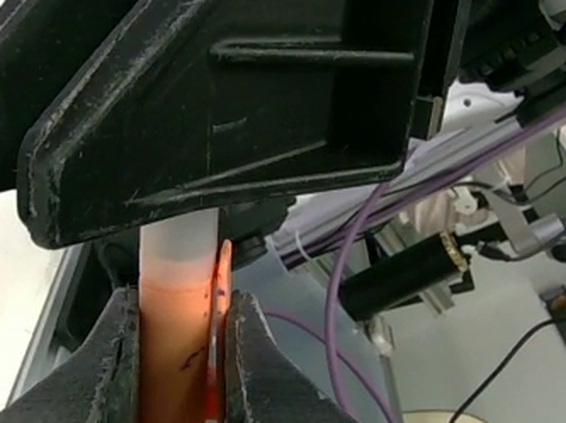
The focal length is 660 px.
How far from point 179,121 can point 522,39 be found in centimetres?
19.3

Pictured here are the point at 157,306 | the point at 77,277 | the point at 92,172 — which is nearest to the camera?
the point at 92,172

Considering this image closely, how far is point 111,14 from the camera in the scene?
0.366 ft

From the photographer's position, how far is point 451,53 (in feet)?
0.475

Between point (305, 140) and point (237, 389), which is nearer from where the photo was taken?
point (237, 389)

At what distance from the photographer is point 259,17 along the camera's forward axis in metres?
0.103

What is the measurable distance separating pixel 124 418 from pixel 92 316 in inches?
14.78

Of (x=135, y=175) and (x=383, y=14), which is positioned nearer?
(x=135, y=175)

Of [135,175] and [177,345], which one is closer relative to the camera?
[135,175]

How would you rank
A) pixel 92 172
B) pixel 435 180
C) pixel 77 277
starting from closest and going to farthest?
pixel 92 172 → pixel 77 277 → pixel 435 180

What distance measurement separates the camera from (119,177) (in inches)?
3.38

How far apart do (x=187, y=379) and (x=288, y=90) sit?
5.6 cm

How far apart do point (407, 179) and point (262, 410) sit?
0.648 m

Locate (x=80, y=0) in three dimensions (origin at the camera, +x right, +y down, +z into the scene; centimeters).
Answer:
(-3.3, -3.5, 10.6)

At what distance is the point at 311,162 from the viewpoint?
0.404ft

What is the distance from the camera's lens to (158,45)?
8.6cm

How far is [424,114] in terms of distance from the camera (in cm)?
14.4

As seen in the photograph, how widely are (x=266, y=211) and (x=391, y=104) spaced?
309 mm

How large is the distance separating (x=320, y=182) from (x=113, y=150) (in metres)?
0.047

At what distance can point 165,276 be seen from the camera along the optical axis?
12.3 cm

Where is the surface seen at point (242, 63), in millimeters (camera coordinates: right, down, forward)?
(-6, -23, 101)

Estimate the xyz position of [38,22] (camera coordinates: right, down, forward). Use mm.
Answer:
(-39, -30, 101)

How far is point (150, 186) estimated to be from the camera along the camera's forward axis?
9.1cm
